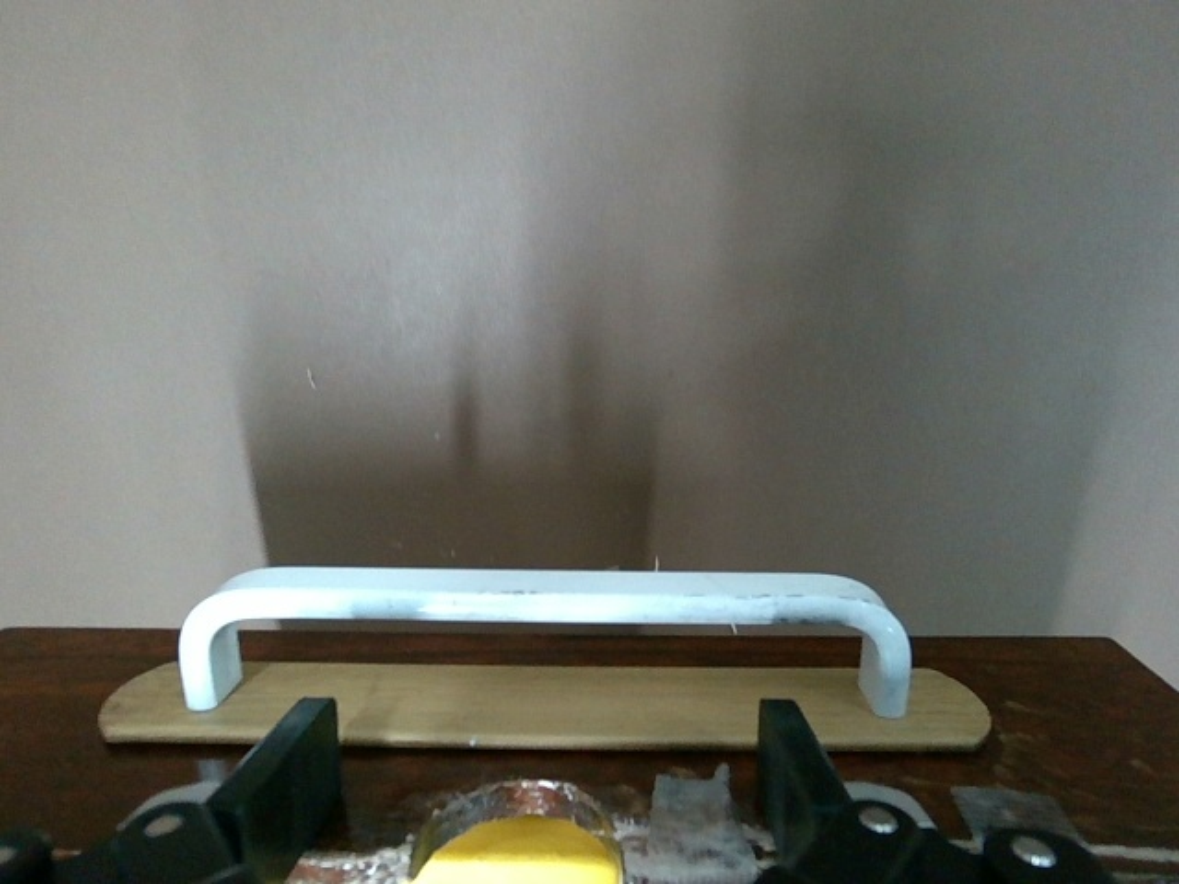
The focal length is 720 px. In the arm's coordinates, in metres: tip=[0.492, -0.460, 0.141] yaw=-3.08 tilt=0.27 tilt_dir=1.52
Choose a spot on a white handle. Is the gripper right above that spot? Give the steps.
White handle: at (268, 593)
Spot straight below the gripper: (550, 719)
Offset right in the picture ~ -0.058 m
Offset up in the picture ~ 0.037 m
Picture right, in the arm's axes = (cos(yaw), sin(yaw)) = (cos(-3.08), sin(-3.08)) = (-0.998, -0.062)
Picture up, in the arm's axes = (-sin(yaw), cos(yaw)) = (0.062, -0.998)
Move = offset right * picture right + offset up * picture up = -0.058 * (-0.998, -0.062) + 0.037 * (0.062, -0.998) = (0.060, -0.033) m
Goal = tip + move = (0.492, -0.460) + (0.060, -0.033) = (0.552, -0.493) m
Distance to move = sqrt(0.060**2 + (-0.033)**2) = 0.068 m
Lined up (within 0.02 m)? 0.068 >= 0.02, so no
